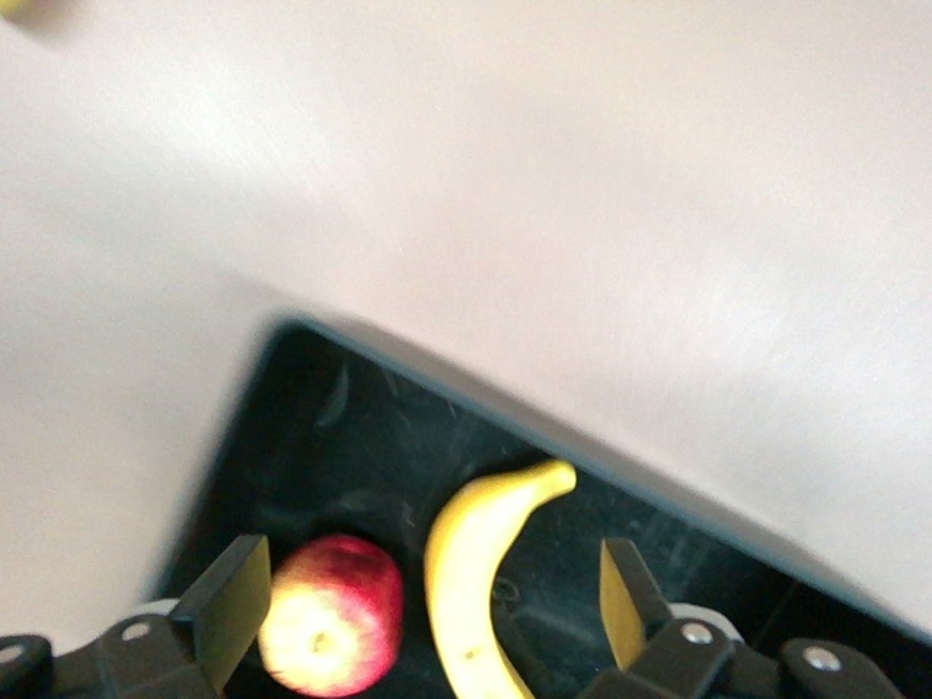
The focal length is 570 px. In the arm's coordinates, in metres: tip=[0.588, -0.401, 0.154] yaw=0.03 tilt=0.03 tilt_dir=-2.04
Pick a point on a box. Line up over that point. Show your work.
Box: at (335, 423)
Spot straight below the gripper: (456, 436)
Gap right in the image ≈ -0.068 m
Gap up in the image ≈ 0.008 m
Image right, in the arm's axes = (cos(yaw), sin(yaw)) = (cos(0.03), sin(0.03)) = (1.000, 0.030)
Image up, in the arm's axes = (-sin(yaw), cos(yaw)) = (-0.030, 1.000)
Move = gap right × image right + gap up × image up = -0.068 × (1.000, 0.030) + 0.008 × (-0.030, 1.000) = (-0.068, 0.006) m
New position = tip + move = (0.588, -0.401) + (-0.068, 0.006) = (0.520, -0.395) m
Length of the move = √((-0.068)² + 0.006²) = 0.068 m
Lined up before the move (within 0.02 m)? 0.068 ≥ 0.02, so no
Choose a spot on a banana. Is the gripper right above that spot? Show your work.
Banana: at (474, 583)
Spot straight below the gripper: (456, 436)
Gap right in the image ≈ 0.009 m
Gap up in the image ≈ -0.068 m
Image right, in the arm's axes = (cos(yaw), sin(yaw)) = (cos(0.03), sin(0.03)) = (1.000, 0.030)
Image up, in the arm's axes = (-sin(yaw), cos(yaw)) = (-0.030, 1.000)
Move = gap right × image right + gap up × image up = 0.009 × (1.000, 0.030) + (-0.068) × (-0.030, 1.000) = (0.011, -0.068) m
New position = tip + move = (0.588, -0.401) + (0.011, -0.068) = (0.599, -0.469) m
Length of the move = √(0.011² + (-0.068)²) = 0.069 m
Lined up (within 0.02 m)? 0.069 ≥ 0.02, so no
